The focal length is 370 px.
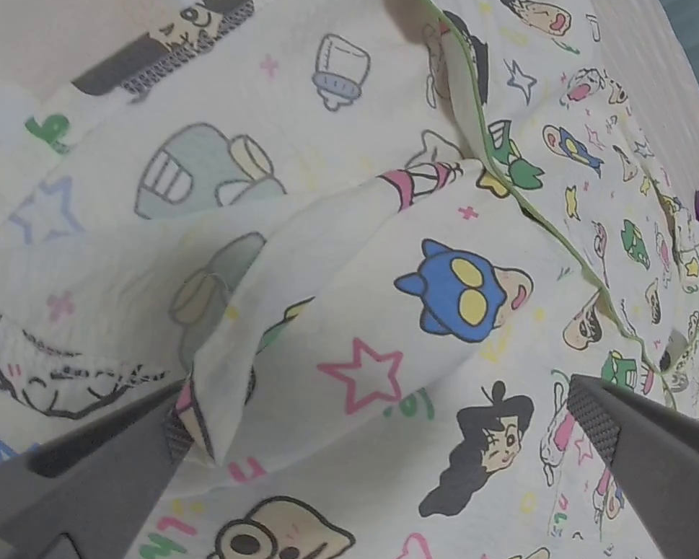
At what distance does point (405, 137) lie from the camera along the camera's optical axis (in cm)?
13.9

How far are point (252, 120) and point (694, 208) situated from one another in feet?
2.10

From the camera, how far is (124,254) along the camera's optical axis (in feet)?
0.30

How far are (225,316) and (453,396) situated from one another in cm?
8.9

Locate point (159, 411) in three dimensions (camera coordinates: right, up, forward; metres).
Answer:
(-0.042, -0.030, 0.079)

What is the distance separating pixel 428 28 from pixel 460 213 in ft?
0.30

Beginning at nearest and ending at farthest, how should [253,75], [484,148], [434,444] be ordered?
[253,75] < [434,444] < [484,148]

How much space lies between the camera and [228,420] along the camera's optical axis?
0.306 feet

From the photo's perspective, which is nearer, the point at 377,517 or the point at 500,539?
the point at 377,517

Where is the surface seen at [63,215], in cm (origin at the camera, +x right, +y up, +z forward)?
(-7.6, 1.3, 8.6)

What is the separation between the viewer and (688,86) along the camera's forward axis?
2.037 ft

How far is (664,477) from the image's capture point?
5.2cm

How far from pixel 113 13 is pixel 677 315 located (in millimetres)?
491

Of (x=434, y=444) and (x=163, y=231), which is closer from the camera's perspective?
(x=163, y=231)

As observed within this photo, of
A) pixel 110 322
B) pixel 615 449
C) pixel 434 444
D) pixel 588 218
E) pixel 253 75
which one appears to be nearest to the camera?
pixel 615 449

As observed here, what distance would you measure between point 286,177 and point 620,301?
250mm

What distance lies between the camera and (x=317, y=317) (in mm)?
116

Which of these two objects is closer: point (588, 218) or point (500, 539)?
point (500, 539)

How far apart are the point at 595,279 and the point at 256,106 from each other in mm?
214

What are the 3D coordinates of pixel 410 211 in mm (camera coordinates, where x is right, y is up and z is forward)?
(23, 25, 136)

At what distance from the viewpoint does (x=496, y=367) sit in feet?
0.50

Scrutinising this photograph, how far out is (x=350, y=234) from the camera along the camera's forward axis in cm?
12.3

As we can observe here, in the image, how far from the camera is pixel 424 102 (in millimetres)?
143
